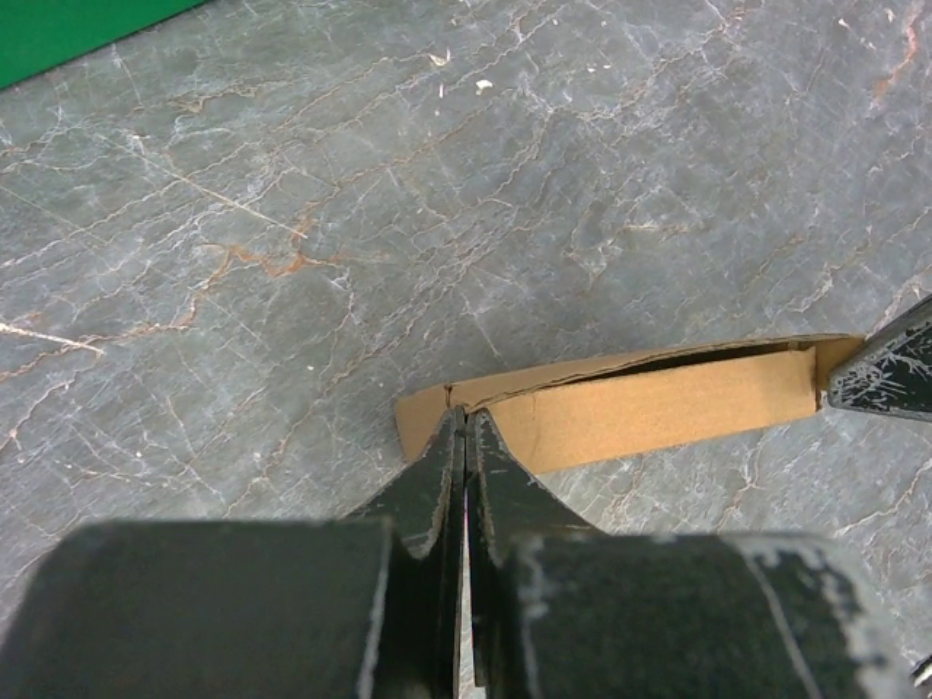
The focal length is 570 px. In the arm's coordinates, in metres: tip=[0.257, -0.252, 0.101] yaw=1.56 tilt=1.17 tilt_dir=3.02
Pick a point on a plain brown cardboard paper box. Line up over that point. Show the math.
Plain brown cardboard paper box: at (568, 414)
Where the gripper would land: (413, 461)
Gap right in the picture ≈ 0.029 m
Gap up in the picture ≈ 0.003 m
Picture right, in the arm's axes = (cos(yaw), sin(yaw)) = (cos(1.56), sin(1.56)) = (0.011, 1.000)
Picture up, in the arm's axes = (-sin(yaw), cos(yaw)) = (-1.000, 0.011)
Move = gap right × picture right + gap up × picture up = 0.029 × (0.011, 1.000) + 0.003 × (-1.000, 0.011) = (-0.003, 0.029) m
Target = tip + move = (0.257, -0.252) + (-0.003, 0.029) = (0.254, -0.223) m
Distance to move = √((-0.003)² + 0.029²) = 0.029 m
Lined up before the move (within 0.02 m)? 0.029 ≥ 0.02, so no
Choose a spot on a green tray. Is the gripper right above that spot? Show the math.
Green tray: at (44, 32)
Where the gripper would land: (413, 461)
Gap right in the picture ≈ -0.149 m
Gap up in the picture ≈ 0.152 m
Picture right, in the arm's axes = (cos(yaw), sin(yaw)) = (cos(1.56), sin(1.56)) = (0.011, 1.000)
Picture up, in the arm's axes = (-sin(yaw), cos(yaw)) = (-1.000, 0.011)
Move = gap right × picture right + gap up × picture up = -0.149 × (0.011, 1.000) + 0.152 × (-1.000, 0.011) = (-0.154, -0.147) m
Target = tip + move = (0.257, -0.252) + (-0.154, -0.147) = (0.103, -0.399) m
Distance to move = √((-0.154)² + (-0.147)²) = 0.213 m
Lined up (within 0.02 m)? 0.213 ≥ 0.02, so no
